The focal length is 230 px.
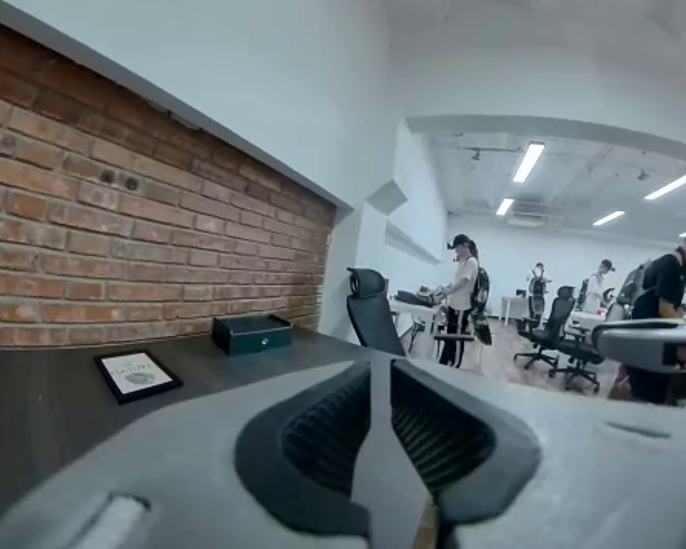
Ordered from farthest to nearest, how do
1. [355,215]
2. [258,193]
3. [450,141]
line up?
1. [450,141]
2. [355,215]
3. [258,193]

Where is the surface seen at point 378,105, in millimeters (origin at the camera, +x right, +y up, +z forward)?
(210, 1166, 1353)

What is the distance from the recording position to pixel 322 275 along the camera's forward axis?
1444 millimetres

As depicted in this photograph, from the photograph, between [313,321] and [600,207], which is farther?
[600,207]

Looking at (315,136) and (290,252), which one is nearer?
(315,136)

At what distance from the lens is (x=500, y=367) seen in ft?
8.45

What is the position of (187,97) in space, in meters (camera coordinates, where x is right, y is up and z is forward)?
(-0.424, 0.435, 0.461)

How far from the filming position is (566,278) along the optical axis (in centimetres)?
389.9

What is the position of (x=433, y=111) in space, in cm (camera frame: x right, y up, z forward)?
(56.3, 106.0, 121.8)

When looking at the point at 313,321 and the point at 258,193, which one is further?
the point at 313,321

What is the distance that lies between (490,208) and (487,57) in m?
4.14

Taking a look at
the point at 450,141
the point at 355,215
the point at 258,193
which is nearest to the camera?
the point at 258,193

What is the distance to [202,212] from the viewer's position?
28.79 inches

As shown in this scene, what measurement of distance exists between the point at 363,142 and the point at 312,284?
2.983ft

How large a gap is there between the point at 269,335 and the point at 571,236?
633.2 cm

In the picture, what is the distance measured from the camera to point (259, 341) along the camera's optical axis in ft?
2.50

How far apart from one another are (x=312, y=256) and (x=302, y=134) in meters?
0.66

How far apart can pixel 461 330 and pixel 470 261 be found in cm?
76.7

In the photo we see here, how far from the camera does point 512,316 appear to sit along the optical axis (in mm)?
4451

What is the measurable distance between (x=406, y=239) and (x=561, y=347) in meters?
2.45

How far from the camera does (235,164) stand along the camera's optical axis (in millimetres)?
789

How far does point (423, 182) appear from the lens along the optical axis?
2.82 metres

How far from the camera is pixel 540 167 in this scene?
108.14 inches
